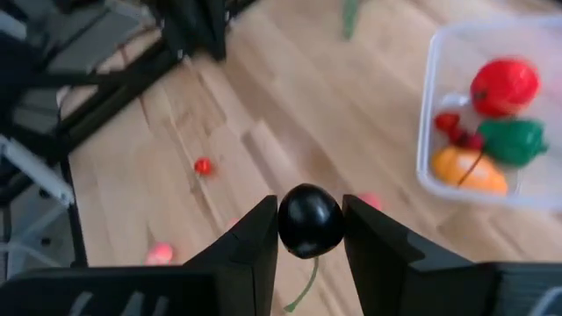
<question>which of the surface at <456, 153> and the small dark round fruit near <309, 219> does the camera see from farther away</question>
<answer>the surface at <456, 153></answer>
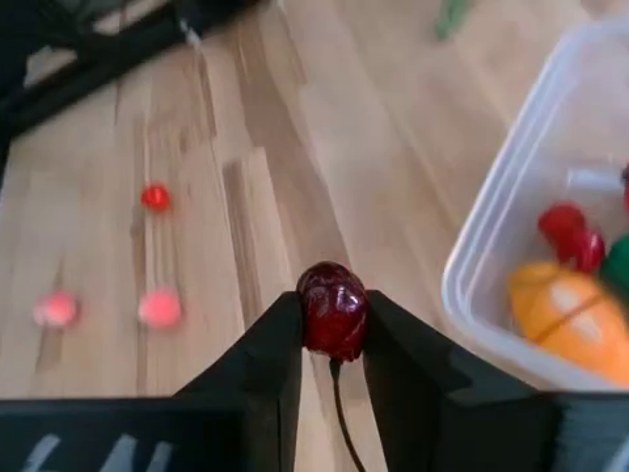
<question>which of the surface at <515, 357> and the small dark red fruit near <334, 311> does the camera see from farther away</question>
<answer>the surface at <515, 357></answer>
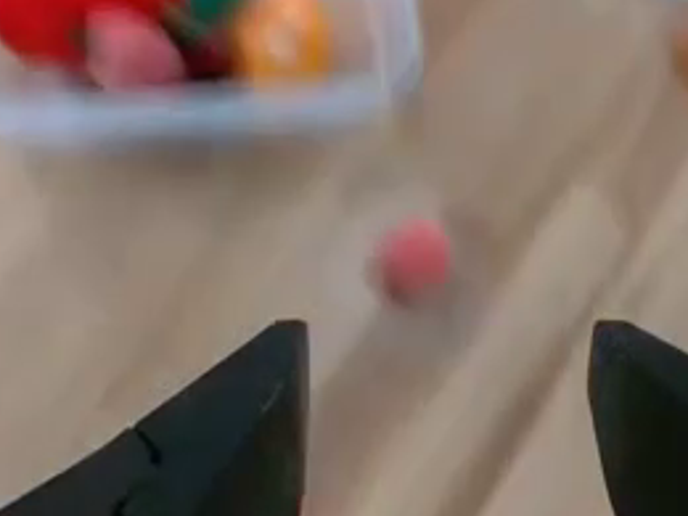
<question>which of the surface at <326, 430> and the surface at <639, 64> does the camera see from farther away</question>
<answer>the surface at <639, 64></answer>
